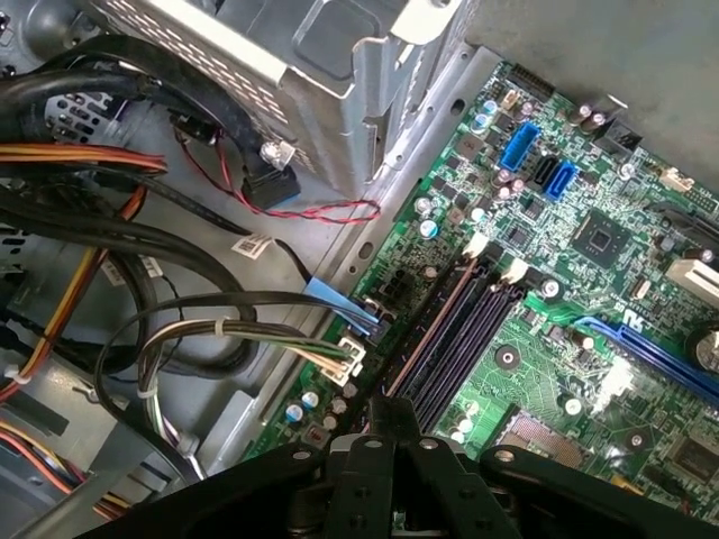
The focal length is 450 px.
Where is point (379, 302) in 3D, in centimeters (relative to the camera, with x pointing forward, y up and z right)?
(21.2, -1.3, 0.9)

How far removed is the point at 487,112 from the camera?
203 mm

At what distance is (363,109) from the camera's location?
0.10 m

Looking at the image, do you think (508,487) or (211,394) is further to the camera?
(211,394)

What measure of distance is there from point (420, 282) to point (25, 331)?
0.17 metres

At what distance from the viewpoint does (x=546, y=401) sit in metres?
0.21

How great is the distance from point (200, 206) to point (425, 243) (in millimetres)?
113

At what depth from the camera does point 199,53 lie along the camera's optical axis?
0.11m

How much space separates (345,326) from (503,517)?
0.14 m

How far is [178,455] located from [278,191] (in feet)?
0.37

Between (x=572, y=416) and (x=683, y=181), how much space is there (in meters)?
0.12

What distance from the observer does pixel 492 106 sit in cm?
20.2

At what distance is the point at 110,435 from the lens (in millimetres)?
174

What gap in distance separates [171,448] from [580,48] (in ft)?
0.75

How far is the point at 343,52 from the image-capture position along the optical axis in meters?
0.22

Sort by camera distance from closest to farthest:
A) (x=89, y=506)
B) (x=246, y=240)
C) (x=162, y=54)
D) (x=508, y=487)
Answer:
(x=508, y=487)
(x=162, y=54)
(x=89, y=506)
(x=246, y=240)

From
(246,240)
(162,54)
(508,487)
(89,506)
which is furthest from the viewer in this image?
(246,240)

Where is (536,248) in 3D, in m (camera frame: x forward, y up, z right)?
(0.212, 0.012, 0.084)

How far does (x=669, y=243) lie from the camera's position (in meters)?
0.21

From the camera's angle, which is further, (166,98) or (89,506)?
(89,506)

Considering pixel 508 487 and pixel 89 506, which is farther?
pixel 89 506

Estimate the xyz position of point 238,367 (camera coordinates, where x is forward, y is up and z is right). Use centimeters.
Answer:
(22.0, -4.6, -6.0)

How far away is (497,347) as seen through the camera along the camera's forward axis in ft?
0.70
